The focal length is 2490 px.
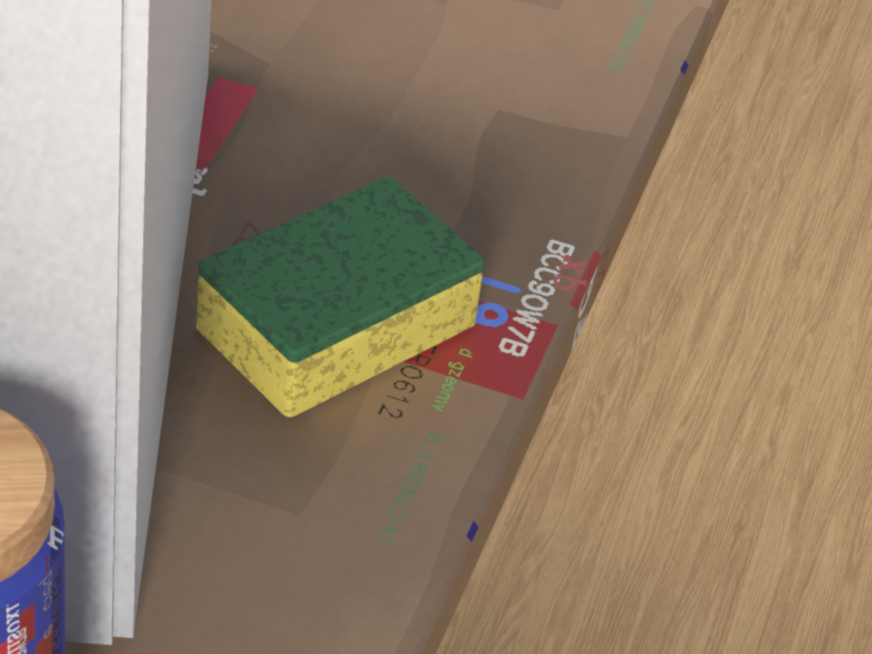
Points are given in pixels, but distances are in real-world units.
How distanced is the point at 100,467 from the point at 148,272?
6.3 cm

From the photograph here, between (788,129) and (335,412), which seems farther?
(788,129)

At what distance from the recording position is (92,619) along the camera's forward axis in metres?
0.786

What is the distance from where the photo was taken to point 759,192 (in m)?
2.448

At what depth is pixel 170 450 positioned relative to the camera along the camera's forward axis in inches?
33.80

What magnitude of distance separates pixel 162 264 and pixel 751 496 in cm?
141.8

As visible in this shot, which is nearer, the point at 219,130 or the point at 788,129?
the point at 219,130

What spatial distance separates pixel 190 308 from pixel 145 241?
8.69 inches

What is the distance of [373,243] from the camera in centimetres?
89.6

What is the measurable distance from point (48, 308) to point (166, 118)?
80mm

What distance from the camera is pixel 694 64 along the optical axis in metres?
1.071

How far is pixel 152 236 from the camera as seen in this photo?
0.720 m

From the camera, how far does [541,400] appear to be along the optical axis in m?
0.910

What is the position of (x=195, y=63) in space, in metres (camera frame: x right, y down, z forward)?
(-0.086, -0.095, 0.895)

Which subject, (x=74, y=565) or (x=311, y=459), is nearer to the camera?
(x=74, y=565)

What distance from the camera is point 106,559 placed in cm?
76.6

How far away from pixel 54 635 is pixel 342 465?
18.8 centimetres

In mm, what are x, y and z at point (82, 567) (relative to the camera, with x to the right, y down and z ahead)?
(-109, 74, 769)

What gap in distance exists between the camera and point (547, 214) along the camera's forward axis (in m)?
0.969

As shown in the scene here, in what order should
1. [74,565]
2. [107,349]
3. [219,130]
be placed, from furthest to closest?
[219,130], [74,565], [107,349]

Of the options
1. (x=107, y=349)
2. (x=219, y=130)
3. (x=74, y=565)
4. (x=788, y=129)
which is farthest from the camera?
(x=788, y=129)

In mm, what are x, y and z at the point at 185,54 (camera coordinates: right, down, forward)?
(-82, -90, 820)

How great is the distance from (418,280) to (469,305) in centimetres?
3.0
